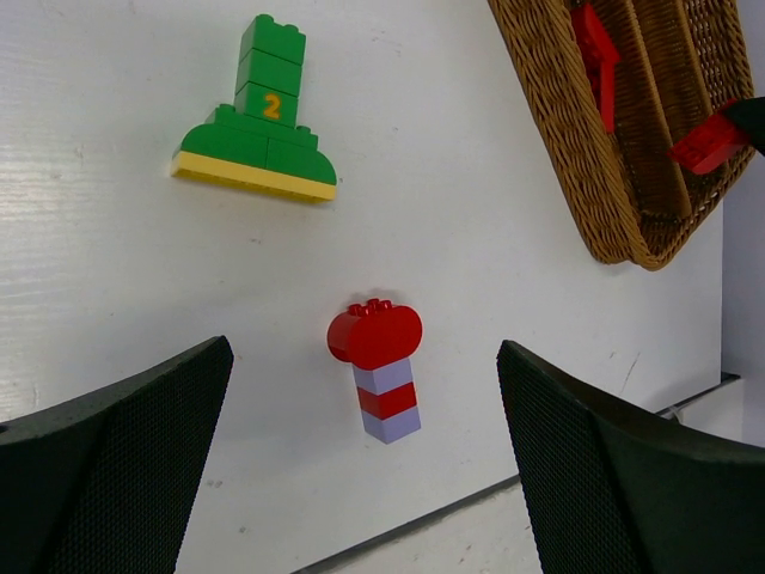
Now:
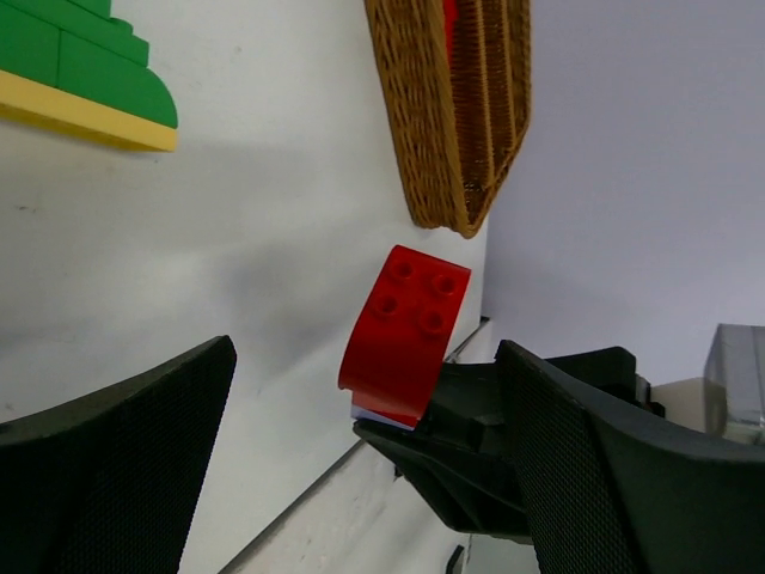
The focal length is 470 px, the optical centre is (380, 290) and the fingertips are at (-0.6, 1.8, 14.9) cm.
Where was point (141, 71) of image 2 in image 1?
[314, 153]
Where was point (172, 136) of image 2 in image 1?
[333, 190]
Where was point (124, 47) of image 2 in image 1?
[304, 141]
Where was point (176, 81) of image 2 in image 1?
[348, 157]
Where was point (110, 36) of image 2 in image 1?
[295, 136]
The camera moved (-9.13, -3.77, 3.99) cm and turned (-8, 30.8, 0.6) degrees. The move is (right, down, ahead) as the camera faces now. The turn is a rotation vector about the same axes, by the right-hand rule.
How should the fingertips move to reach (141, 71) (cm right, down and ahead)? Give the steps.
Match in image 1: (314, 153)
Lens distortion: small
Without the rotation = (314, 153) rotated by (8, -30.8, -0.6) degrees = (-17, 28)
Parallax in x = -17 - 141 = -158 px
Pixels from centre = -17 - 380 = -397 px
Depth = (focal length * move right - pixels from centre * move ahead) / parallax = (470 * (-9.13) - (-397) * 3.99) / (-158) = (-4291.1 - (-1584.03)) / (-158) = -2707.07 / (-158) = 17.1 cm
Right of the camera: about -8.8 cm
Down from the camera: about -8.1 cm
Offset = (right, down, depth) - fingertips = (-8.8, -8.1, 17.1) - (-0.6, 1.8, 14.9) = (-8.2, -9.9, 2.2) cm
Would closing now pinch that exact spot? no
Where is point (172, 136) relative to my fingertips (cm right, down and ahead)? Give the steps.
Match in image 1: (333, 190)
Lens distortion: small
Without the rotation = (333, 190) rotated by (8, -30.8, -0.6) degrees = (19, 85)
Parallax in x = 19 - 172 = -153 px
Pixels from centre = 19 - 380 = -361 px
Depth = (focal length * move right - pixels from centre * move ahead) / parallax = (470 * (-9.13) - (-361) * 3.99) / (-153) = (-4291.1 - (-1440.39)) / (-153) = -2850.71 / (-153) = 18.6 cm
Right of the camera = (x - centre x) * depth / focal length = (172 - 380) * 18.6 / 470 = -8.2 cm
Down from the camera = (y - centre y) * depth / focal length = (136 - 290) * 18.6 / 470 = -6.1 cm
Offset = (right, down, depth) - fingertips = (-8.2, -6.1, 18.6) - (-0.6, 1.8, 14.9) = (-7.6, -7.9, 3.7) cm
Would closing now pinch that exact spot? no
